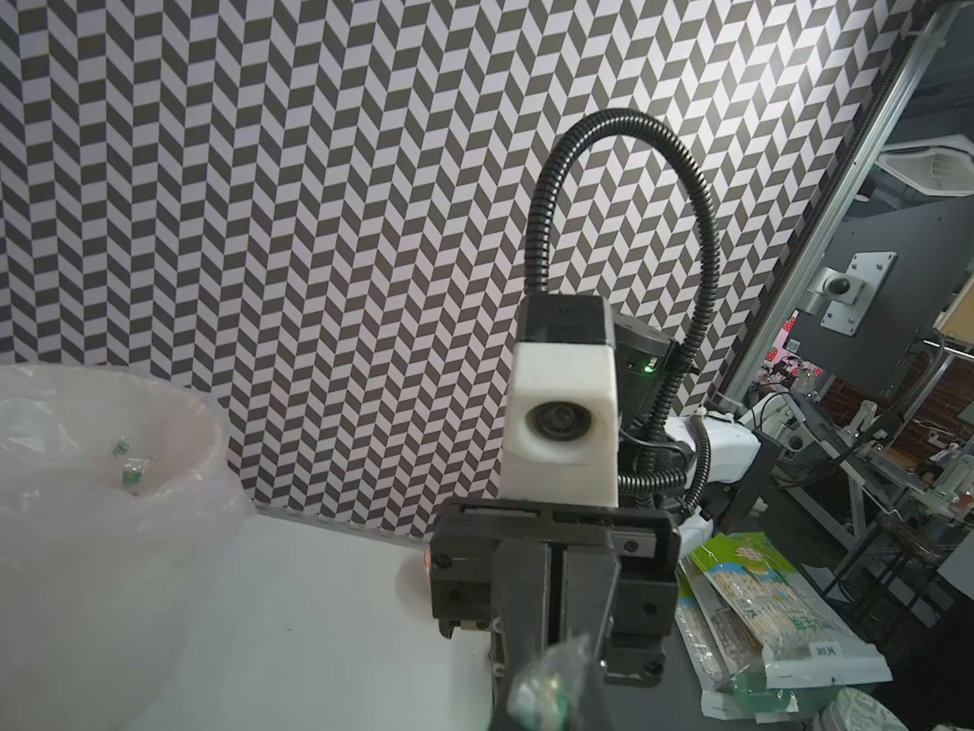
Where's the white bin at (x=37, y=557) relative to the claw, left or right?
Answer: Looks like left.
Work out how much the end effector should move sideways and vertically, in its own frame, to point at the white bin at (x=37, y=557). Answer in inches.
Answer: It's 10.5in left and 3.4in down.
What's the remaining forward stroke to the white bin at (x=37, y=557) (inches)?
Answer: About 4.2in along the axis.
